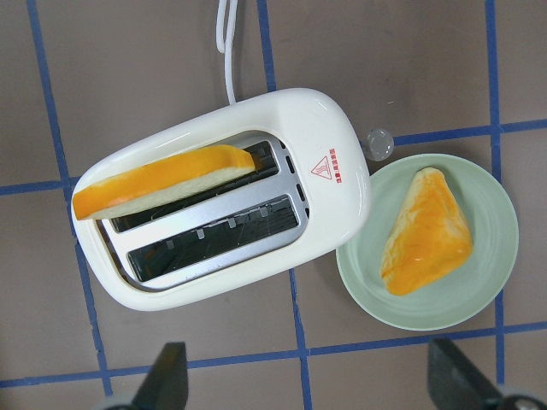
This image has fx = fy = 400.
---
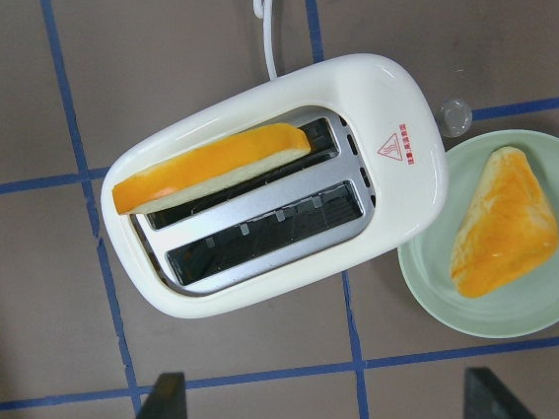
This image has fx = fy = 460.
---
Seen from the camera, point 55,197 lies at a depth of 0.467 m.
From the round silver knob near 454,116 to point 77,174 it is 0.357 m.
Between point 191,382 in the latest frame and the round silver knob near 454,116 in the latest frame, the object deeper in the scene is point 191,382 in the latest frame.
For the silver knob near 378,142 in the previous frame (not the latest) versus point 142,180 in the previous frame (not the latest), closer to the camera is point 142,180 in the previous frame (not the latest).
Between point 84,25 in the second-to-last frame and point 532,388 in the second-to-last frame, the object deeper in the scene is point 532,388 in the second-to-last frame.
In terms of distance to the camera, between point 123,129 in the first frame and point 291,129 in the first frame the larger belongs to point 123,129 in the first frame.
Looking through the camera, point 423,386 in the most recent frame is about 0.482 m away.
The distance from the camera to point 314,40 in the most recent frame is 0.421 m.
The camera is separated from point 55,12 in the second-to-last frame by 0.418 m.
